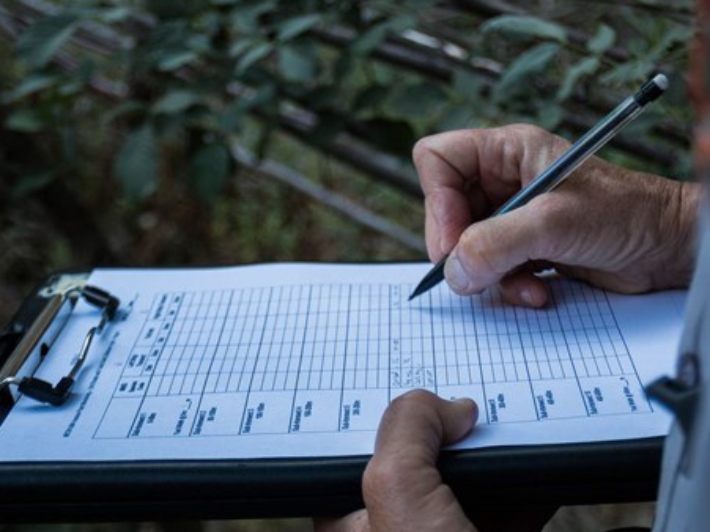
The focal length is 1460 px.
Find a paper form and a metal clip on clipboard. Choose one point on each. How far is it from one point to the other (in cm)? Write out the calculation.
Paper form: pixel (337, 367), depth ≈ 61.2 cm
Metal clip on clipboard: pixel (44, 342), depth ≈ 63.9 cm
Difference across the image ≈ 13.0 cm
Depth difference = 63.9 − 61.2 = 2.7 cm
Distance = √(difference across the image² + depth difference²) = √(13.0² + 2.7²) = 13.3 cm
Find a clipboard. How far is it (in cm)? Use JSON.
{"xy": [214, 479], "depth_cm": 54.8}
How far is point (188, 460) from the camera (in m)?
0.55
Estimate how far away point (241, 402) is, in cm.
58.9
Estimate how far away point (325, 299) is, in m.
0.67
